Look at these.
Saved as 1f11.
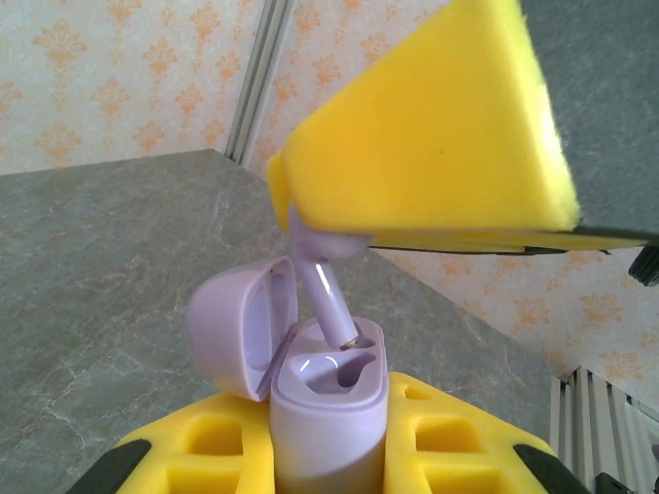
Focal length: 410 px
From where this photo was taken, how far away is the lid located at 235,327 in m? 0.063
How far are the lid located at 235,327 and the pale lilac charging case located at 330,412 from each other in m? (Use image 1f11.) 0.019
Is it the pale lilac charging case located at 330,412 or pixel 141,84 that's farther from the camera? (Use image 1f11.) pixel 141,84
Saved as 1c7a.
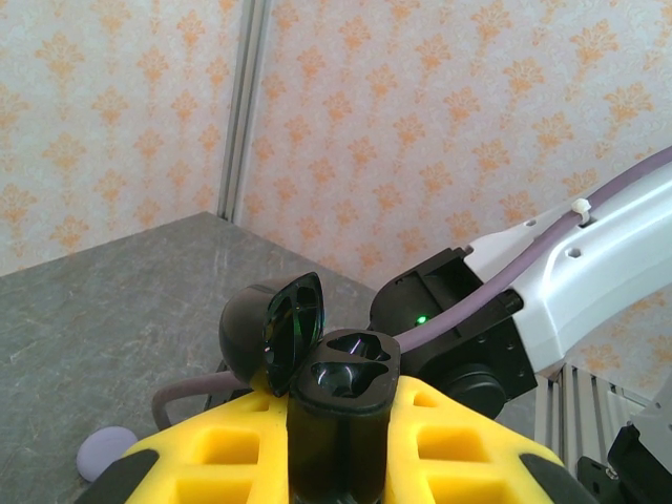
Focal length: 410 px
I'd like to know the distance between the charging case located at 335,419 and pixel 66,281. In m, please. 0.628
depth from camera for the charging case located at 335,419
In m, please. 0.071
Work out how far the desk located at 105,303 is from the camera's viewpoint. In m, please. 0.555
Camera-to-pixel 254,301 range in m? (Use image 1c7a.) 0.080
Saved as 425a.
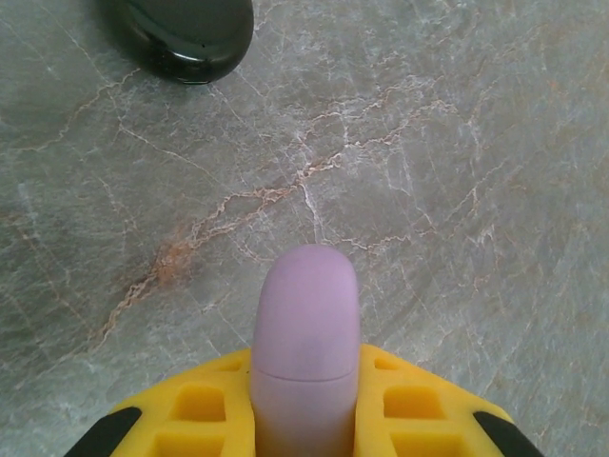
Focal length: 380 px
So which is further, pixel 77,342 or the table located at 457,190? table located at 457,190
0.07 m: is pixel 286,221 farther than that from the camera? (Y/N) Y
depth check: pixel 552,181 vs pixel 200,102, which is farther pixel 552,181
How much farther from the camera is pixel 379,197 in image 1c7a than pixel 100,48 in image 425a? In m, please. 0.653
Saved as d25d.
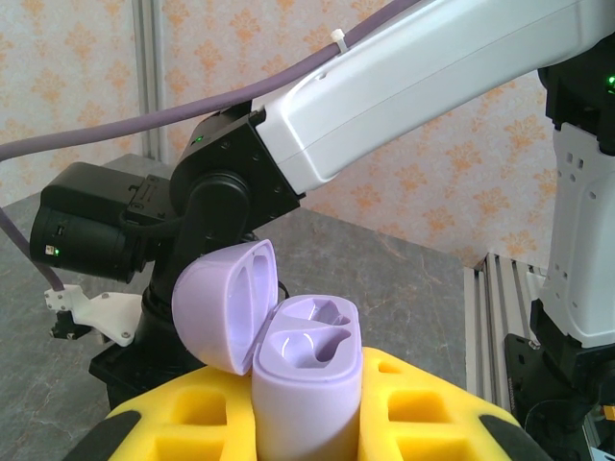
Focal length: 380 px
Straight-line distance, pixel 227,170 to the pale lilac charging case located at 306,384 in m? 0.158
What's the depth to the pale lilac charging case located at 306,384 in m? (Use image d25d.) 0.060
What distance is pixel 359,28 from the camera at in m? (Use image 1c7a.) 0.691
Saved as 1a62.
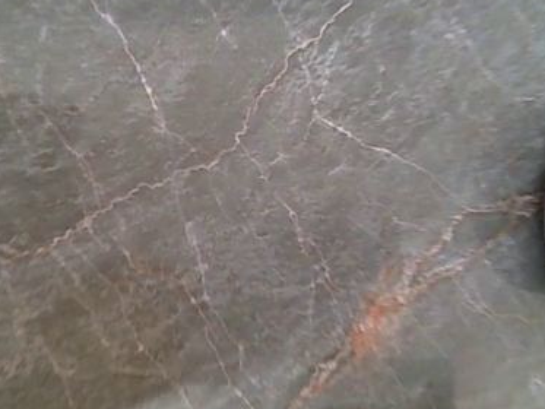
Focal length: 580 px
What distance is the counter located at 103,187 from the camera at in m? 0.095
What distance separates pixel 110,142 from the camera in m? 0.095
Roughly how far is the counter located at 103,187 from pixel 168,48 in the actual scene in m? 0.026
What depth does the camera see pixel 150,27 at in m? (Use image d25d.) 0.699
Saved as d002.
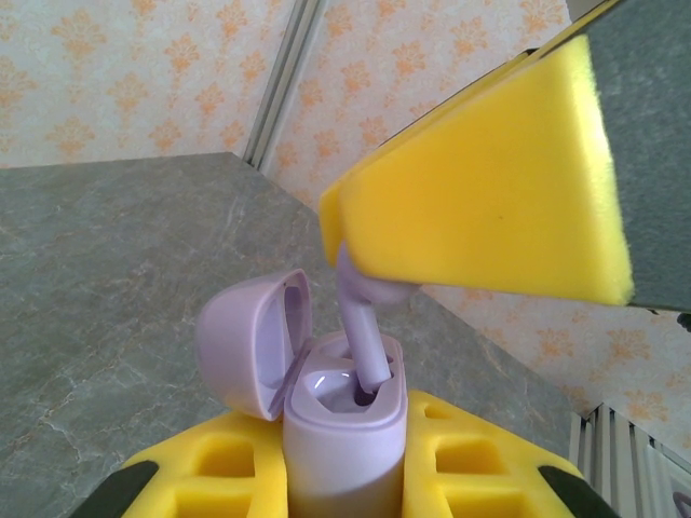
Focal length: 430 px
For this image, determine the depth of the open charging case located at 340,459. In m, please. 0.063
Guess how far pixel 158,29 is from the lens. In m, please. 0.544
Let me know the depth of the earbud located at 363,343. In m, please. 0.076
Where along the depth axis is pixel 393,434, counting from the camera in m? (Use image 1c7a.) 0.069
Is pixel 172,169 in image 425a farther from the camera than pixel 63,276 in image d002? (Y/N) N
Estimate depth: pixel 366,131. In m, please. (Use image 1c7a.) 0.740
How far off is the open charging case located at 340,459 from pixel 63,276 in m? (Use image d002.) 0.427
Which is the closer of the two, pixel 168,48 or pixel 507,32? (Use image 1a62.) pixel 168,48
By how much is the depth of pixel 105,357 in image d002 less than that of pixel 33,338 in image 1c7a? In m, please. 0.121
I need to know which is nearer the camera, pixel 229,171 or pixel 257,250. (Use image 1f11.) pixel 257,250
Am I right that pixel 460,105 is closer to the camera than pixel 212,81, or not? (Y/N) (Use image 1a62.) N
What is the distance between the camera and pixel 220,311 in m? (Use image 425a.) 0.134
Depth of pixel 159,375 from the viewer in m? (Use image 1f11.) 0.351
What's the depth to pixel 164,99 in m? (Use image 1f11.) 0.640
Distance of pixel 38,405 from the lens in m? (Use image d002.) 0.300
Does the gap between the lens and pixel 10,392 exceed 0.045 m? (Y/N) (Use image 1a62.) Y
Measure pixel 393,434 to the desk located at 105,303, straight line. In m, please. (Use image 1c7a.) 0.581
